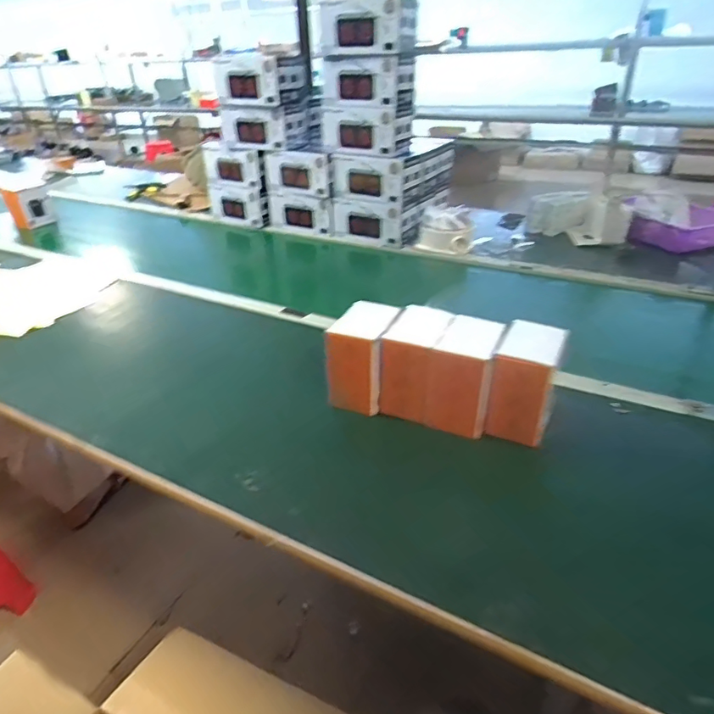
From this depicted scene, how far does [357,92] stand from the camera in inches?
43.45

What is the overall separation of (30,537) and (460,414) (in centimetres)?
128.7

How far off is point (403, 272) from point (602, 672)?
85.0cm

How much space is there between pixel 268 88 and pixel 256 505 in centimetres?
92.2

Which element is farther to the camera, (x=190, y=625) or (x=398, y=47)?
(x=190, y=625)

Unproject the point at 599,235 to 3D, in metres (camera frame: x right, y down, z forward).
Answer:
(0.607, -0.304, 1.230)

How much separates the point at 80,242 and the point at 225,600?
3.591 feet

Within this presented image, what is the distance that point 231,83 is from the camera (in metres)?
1.18

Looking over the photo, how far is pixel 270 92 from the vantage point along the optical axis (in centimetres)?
113.3

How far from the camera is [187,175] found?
166.7 centimetres

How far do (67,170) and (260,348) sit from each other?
1.58m

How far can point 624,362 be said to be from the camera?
1110mm

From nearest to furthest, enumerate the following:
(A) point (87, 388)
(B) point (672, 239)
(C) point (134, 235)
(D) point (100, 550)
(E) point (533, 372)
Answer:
(E) point (533, 372)
(A) point (87, 388)
(B) point (672, 239)
(D) point (100, 550)
(C) point (134, 235)

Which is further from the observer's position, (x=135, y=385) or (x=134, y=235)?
(x=134, y=235)

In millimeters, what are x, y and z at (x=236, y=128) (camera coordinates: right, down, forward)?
(-304, -576, 1240)

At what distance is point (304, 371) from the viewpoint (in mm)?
878

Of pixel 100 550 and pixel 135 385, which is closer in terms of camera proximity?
pixel 135 385

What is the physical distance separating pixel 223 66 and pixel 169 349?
70.3cm

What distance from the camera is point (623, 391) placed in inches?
26.05

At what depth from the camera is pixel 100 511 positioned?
1.37 m

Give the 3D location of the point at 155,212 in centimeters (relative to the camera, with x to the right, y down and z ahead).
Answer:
(-62.1, -44.6, 151.8)

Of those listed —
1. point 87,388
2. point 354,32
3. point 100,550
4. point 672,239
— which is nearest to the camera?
point 87,388

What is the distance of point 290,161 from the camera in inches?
48.00
